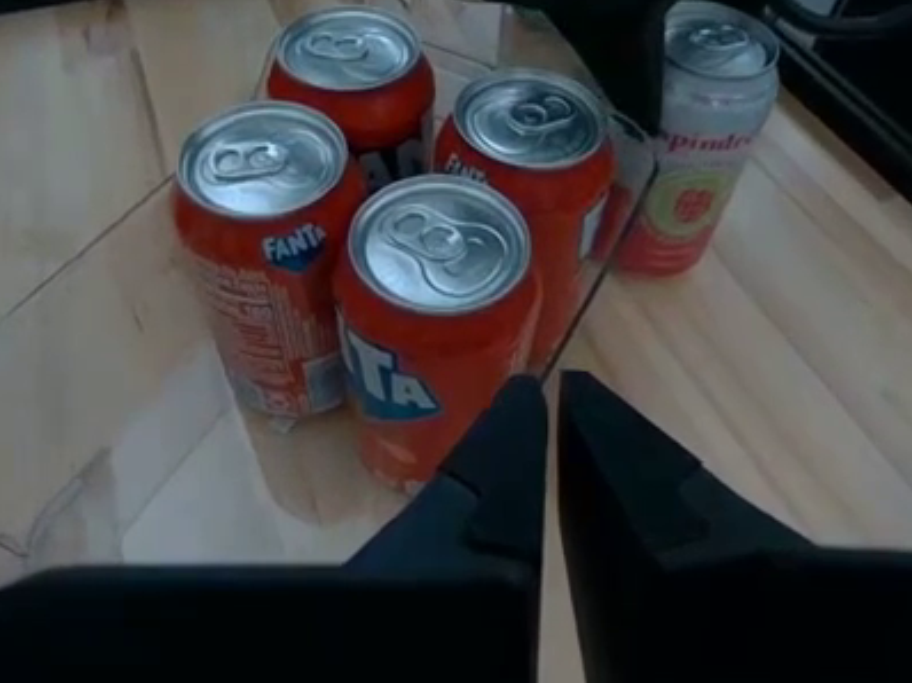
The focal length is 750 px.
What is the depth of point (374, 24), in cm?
29.3
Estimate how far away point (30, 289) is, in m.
0.359
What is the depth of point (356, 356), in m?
0.230
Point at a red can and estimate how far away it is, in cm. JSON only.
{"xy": [349, 67], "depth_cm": 27.5}
